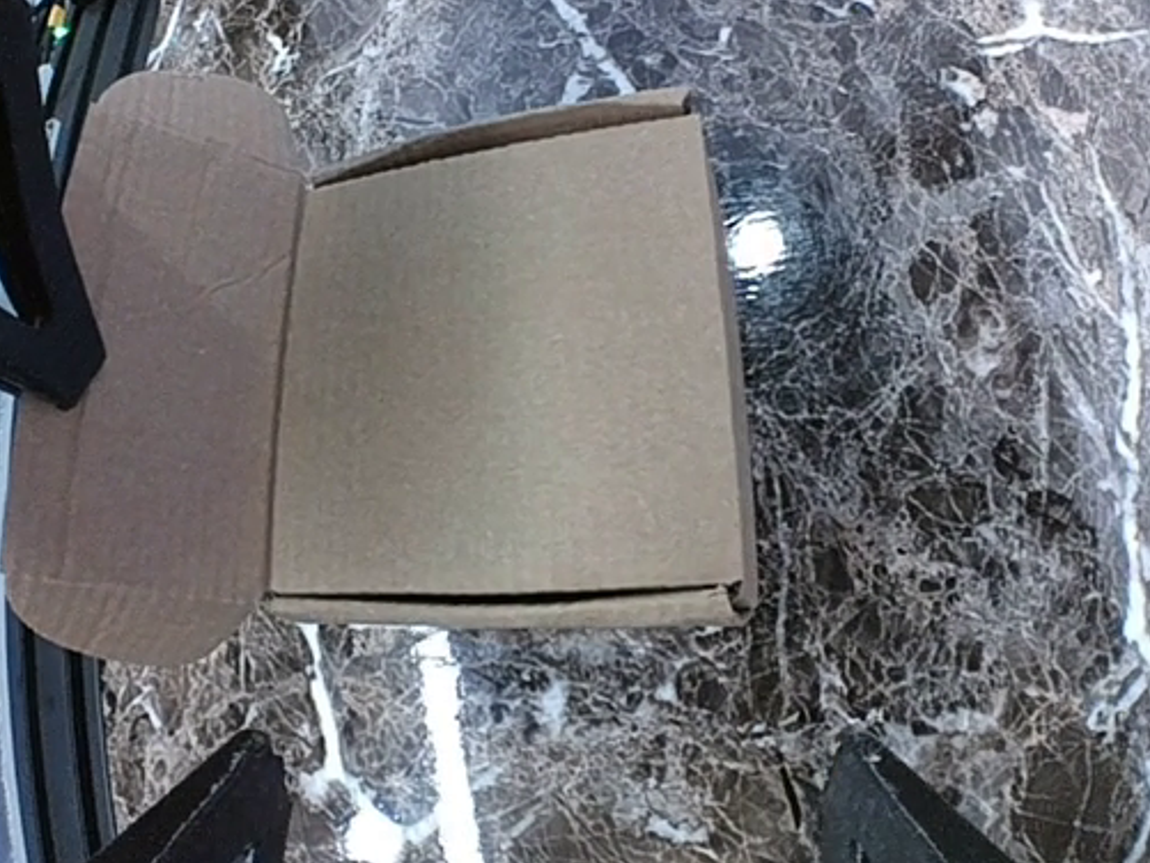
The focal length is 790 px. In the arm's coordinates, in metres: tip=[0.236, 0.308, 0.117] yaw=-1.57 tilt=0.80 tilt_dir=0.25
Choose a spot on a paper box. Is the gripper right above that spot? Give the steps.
Paper box: pixel (496, 393)
Where the gripper would land: (659, 707)
Offset right in the picture ~ -0.026 m
Offset up in the picture ~ 0.071 m
Picture right, in the arm's axes = (cos(yaw), sin(yaw)) = (cos(-1.57), sin(-1.57)) = (0.001, -1.000)
Picture up, in the arm's axes = (-sin(yaw), cos(yaw)) = (1.000, 0.001)
Move = offset right * picture right + offset up * picture up = -0.026 * (0.001, -1.000) + 0.071 * (1.000, 0.001) = (0.071, 0.026) m
New position = tip + move = (0.236, 0.308) + (0.071, 0.026) = (0.307, 0.334) m
Length of the move = sqrt(0.071**2 + 0.026**2) = 0.076 m
Lined up (within 0.02 m)? 0.076 >= 0.02, so no
